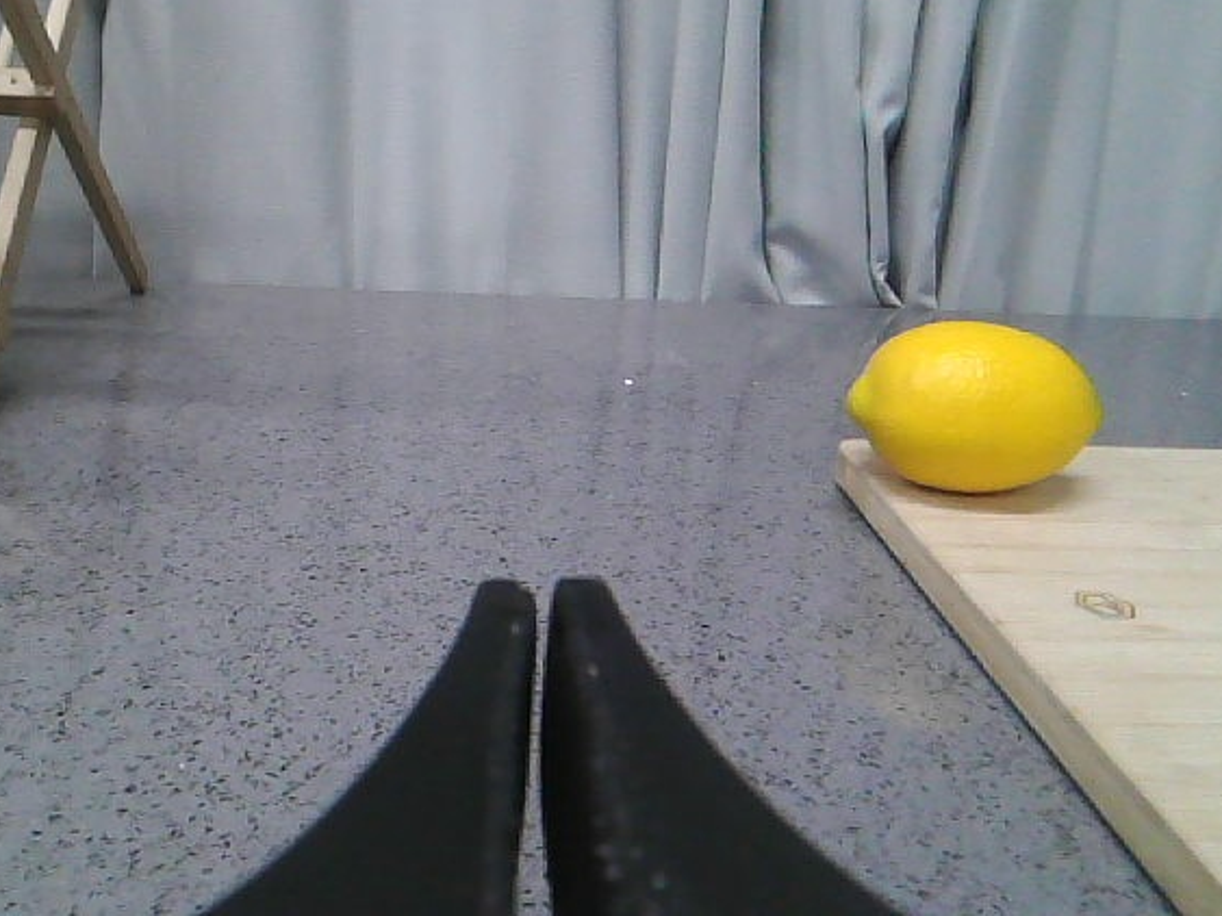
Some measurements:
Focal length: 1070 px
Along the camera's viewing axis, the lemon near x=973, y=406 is 38 cm out.
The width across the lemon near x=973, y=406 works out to 6 cm.
